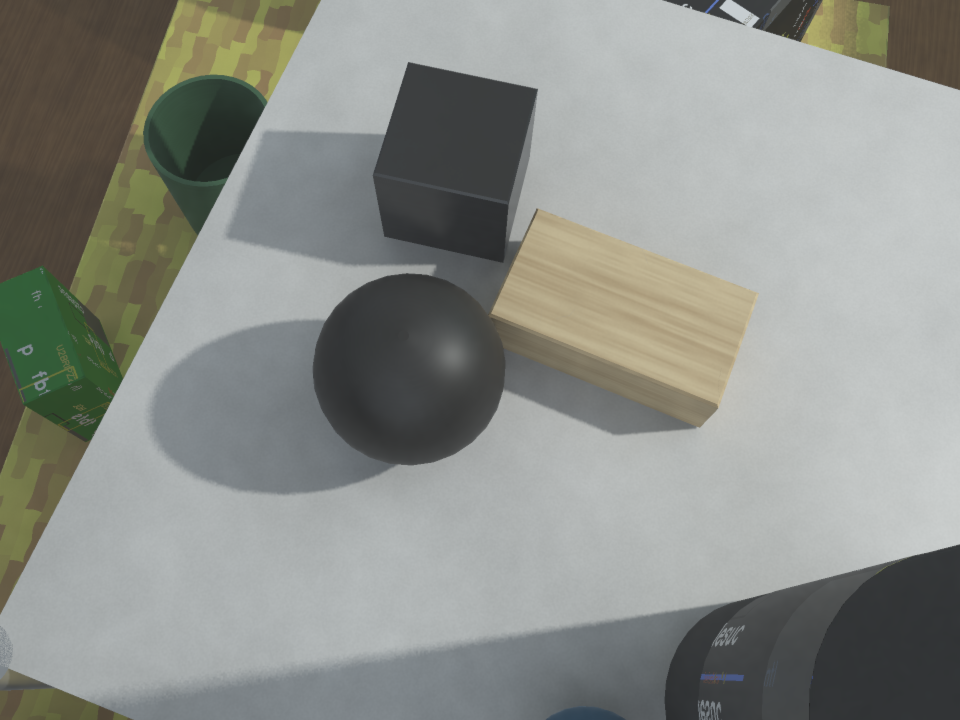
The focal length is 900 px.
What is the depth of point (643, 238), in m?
0.305
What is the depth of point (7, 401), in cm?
146.7
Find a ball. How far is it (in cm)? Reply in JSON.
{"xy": [409, 369], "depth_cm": 23.2}
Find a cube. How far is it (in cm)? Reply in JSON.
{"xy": [455, 161], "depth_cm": 26.7}
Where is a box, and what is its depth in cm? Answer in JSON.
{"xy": [57, 352], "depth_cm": 48.6}
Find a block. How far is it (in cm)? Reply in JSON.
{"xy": [622, 318], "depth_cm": 27.0}
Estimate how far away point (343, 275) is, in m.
0.299
